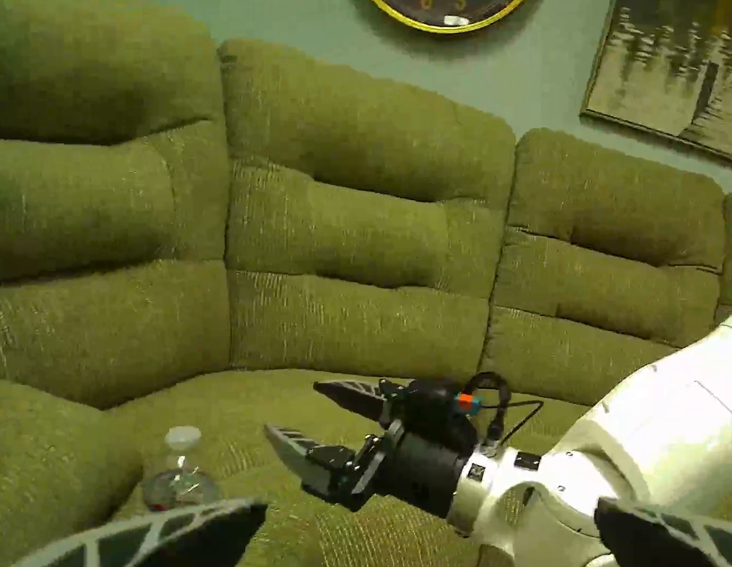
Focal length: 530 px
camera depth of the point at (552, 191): 127.9 cm
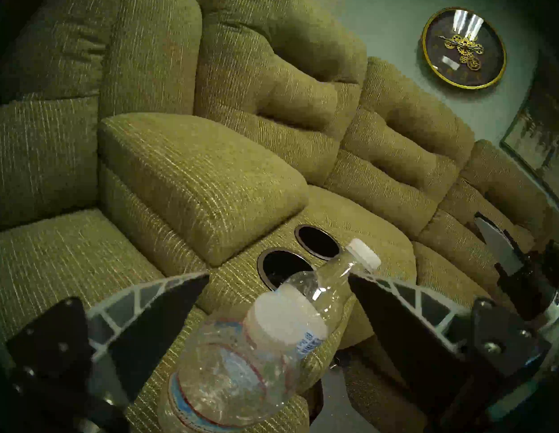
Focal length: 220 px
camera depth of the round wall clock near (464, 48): 103.1 cm
